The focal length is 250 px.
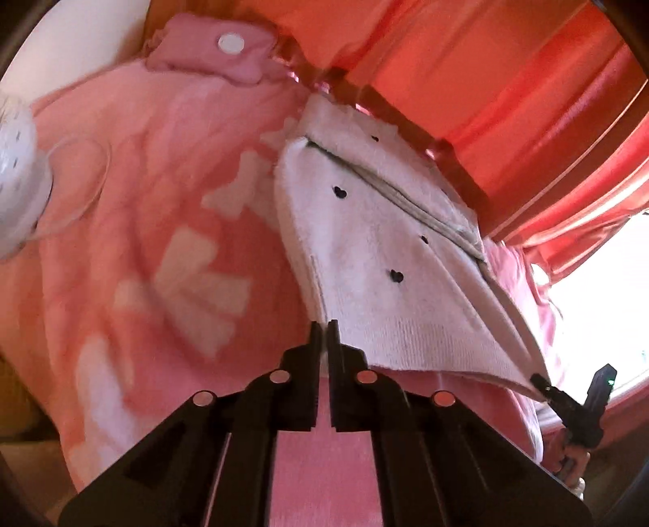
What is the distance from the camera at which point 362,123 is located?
45.2 centimetres

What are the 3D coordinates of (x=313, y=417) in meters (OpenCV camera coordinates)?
(-0.003, 0.046, 0.066)

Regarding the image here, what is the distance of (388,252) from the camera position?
282 mm

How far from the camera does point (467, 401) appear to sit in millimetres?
265

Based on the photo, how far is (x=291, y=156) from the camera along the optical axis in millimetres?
270

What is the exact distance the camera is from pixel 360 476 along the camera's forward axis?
0.518 ft

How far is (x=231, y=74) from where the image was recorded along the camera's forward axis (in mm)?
324

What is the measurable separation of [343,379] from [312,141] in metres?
0.318

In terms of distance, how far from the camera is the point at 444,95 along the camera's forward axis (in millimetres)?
417

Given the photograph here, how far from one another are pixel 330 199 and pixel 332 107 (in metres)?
0.285

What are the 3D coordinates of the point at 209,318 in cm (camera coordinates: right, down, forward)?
(-8.4, 4.0, 16.8)

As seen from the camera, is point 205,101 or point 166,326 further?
point 205,101

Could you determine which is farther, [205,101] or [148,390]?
[205,101]

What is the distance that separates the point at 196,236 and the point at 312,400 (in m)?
0.174

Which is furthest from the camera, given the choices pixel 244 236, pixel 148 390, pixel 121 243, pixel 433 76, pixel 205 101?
pixel 433 76

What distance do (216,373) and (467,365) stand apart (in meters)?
0.255

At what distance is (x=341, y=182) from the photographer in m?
0.308

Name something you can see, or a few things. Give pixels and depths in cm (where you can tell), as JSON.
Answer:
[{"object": "pink blanket", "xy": [162, 251], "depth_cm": 17.0}, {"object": "orange curtain", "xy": [487, 81], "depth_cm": 33.6}, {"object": "small white knit sweater", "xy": [377, 260], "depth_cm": 26.3}, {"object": "white snap", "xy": [232, 44]}]
